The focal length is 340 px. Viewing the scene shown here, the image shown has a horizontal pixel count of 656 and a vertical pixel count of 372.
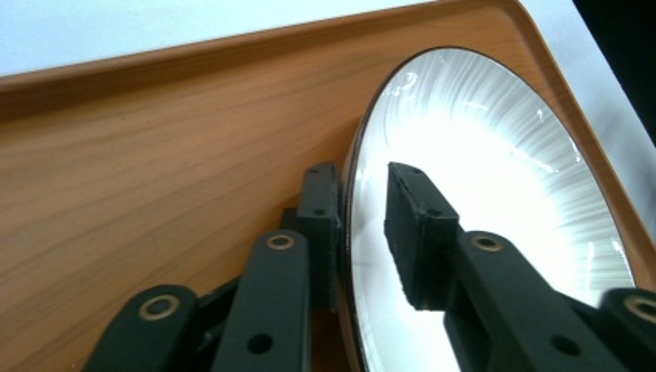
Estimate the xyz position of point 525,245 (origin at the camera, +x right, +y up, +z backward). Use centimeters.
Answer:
(10.3, -3.1, -17.4)

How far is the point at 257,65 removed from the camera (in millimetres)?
119

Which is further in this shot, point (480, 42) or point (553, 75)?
point (553, 75)

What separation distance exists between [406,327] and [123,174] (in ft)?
0.305

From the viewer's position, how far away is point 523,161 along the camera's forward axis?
17.8 cm

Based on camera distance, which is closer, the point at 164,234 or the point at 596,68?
the point at 164,234

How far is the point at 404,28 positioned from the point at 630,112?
36.5 centimetres

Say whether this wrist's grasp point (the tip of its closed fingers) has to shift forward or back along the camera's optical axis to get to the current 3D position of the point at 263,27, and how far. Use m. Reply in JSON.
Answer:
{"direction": "forward", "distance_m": 0.020}

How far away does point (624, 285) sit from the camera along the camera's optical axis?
0.561 feet

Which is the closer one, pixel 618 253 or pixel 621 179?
pixel 618 253

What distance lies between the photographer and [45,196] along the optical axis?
7.8 cm

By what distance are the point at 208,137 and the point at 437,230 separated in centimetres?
7.1

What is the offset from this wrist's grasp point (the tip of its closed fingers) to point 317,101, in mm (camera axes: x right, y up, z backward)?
(-14, 35, -19)

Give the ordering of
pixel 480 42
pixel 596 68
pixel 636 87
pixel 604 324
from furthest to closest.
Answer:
1. pixel 636 87
2. pixel 596 68
3. pixel 480 42
4. pixel 604 324

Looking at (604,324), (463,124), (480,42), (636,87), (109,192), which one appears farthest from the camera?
(636,87)

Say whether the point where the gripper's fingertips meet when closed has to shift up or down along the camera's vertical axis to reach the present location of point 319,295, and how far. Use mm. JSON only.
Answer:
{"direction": "down", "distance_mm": 23}

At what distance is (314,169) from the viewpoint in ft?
0.367

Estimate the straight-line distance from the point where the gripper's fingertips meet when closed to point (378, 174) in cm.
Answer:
1.1

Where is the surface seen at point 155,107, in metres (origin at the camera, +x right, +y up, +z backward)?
(-0.050, 0.023, -0.096)

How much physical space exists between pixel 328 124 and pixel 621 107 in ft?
1.329

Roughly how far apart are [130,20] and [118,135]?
41 mm

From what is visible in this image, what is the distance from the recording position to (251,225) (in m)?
0.103

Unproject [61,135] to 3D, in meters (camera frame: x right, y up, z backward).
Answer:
(-0.066, 0.012, -0.082)

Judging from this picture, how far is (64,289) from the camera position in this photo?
0.075 meters

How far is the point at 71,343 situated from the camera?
2.88 inches

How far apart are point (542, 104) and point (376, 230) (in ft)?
0.400

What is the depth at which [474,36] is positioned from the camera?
0.220 m
